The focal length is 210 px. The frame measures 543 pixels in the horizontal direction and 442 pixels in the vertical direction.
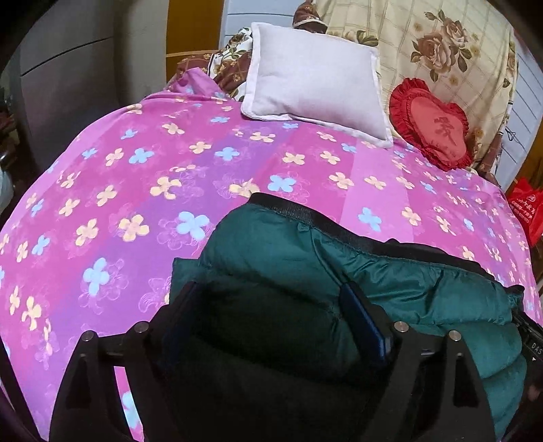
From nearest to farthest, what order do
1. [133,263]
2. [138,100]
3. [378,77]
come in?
[133,263] → [378,77] → [138,100]

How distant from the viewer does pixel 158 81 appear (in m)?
0.868

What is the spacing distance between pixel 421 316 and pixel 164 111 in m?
0.554

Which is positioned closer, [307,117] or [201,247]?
[201,247]

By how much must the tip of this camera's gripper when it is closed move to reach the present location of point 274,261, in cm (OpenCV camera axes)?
(0.2, -1.3, 0.5)

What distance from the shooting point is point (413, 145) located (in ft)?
1.931

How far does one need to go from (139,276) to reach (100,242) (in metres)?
0.076

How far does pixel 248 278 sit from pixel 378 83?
68.0 cm

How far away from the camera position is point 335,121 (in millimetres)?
451

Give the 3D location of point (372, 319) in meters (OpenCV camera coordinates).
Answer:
(0.044, 0.040, 0.077)

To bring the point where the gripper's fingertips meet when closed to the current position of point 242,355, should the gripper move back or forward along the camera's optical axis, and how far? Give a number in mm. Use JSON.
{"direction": "back", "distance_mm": 24}

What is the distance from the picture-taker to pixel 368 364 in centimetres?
6.5

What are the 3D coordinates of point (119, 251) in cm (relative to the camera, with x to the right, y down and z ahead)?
(-15.8, 2.4, 17.5)

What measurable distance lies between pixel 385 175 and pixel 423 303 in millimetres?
279

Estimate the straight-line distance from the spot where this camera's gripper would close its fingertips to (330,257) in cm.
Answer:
4.6

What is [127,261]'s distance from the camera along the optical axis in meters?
0.170

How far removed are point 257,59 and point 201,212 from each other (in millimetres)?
476

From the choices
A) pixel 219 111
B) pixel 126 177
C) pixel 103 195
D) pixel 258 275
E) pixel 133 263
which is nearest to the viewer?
pixel 258 275

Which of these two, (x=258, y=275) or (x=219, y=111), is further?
(x=219, y=111)

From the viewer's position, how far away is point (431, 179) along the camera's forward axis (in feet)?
1.294

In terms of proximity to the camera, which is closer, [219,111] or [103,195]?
[103,195]

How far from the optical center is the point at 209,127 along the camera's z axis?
0.367m

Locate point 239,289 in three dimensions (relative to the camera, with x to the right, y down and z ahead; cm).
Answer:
(-2.0, 3.8, 12.7)

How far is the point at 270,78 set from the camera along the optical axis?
411 millimetres

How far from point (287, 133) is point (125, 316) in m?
0.395

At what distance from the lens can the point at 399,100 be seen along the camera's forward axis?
21.99 inches

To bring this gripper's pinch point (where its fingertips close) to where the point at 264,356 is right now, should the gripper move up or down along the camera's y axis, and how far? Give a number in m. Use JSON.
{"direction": "down", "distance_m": 0.041}
